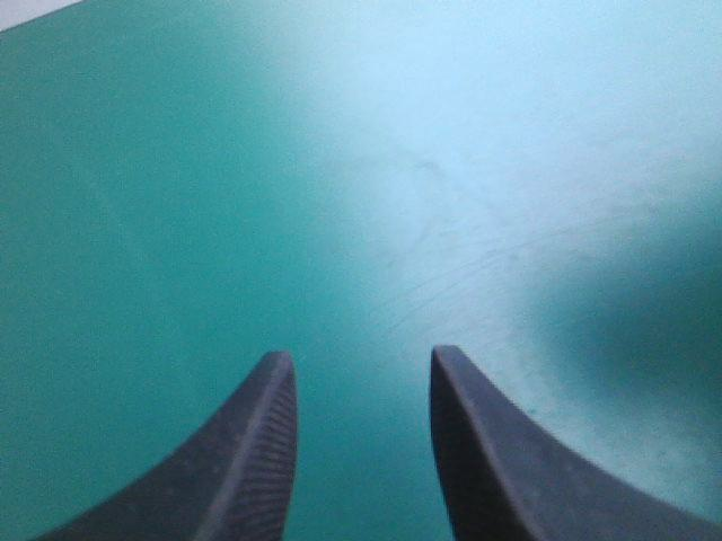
Depth to the spot at (362, 475), please. approximately 327 mm
At what distance from the camera does the spot at (362, 260) appear? approximately 365 mm
How much more remote from the camera is the spot at (62, 184) than the spot at (602, 291)? approximately 77 mm
